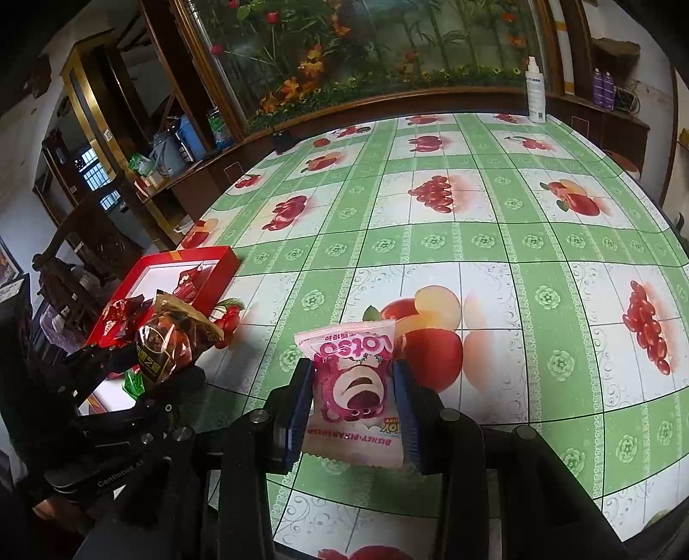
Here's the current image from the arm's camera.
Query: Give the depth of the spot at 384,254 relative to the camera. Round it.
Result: around 25 cm
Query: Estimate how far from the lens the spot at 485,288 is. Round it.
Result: around 19 cm
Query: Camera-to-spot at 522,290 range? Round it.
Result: around 18 cm
